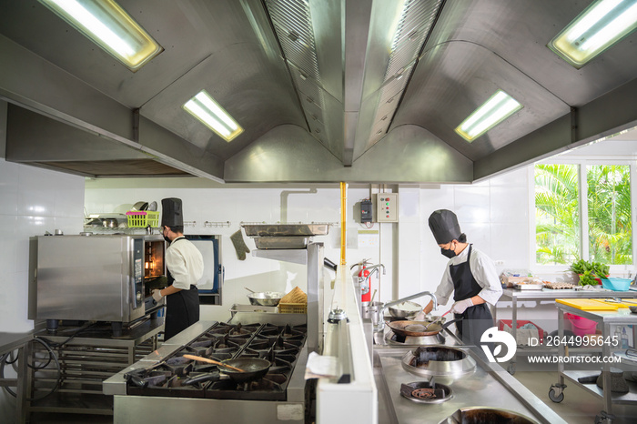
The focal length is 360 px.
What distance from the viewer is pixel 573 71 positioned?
1.77 meters

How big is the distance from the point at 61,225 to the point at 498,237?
4.64 m

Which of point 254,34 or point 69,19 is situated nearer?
point 69,19

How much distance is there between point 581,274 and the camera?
4543 mm

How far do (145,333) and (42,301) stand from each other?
823 millimetres

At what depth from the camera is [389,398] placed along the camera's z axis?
1.58 m

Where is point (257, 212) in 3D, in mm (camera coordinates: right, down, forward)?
(-736, 6, 4422)

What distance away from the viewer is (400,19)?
1.27 metres

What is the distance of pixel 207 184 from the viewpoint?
4.45 m

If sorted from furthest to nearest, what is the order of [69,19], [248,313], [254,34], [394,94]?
[248,313], [394,94], [254,34], [69,19]

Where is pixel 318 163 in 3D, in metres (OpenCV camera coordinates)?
(0.00, -0.50, 3.77)

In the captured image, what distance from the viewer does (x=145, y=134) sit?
214 cm

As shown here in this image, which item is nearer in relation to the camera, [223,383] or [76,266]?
[223,383]

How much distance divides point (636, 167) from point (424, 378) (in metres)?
5.09

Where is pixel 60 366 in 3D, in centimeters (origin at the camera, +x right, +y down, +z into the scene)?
(-198, 118, 279)

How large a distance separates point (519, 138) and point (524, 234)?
7.21 ft

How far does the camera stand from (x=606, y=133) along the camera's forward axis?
1.88 meters

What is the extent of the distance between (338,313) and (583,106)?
76.3 inches

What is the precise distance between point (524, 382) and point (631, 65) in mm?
3459

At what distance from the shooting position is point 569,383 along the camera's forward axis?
386 centimetres

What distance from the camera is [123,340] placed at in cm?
275

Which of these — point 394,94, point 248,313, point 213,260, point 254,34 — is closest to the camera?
point 254,34
